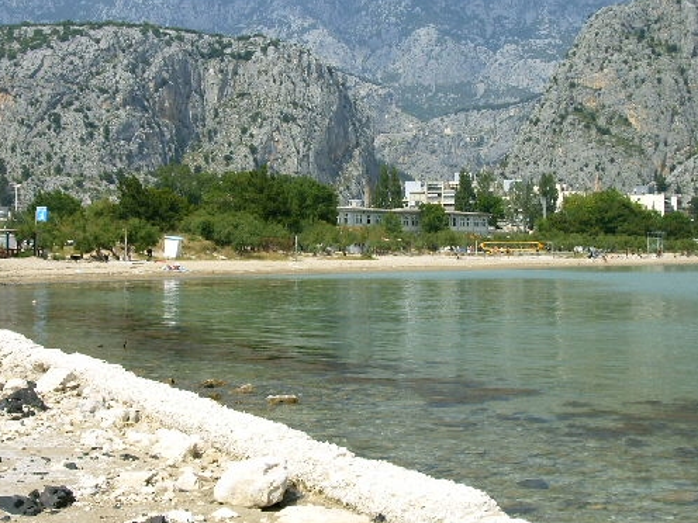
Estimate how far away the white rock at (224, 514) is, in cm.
927.0
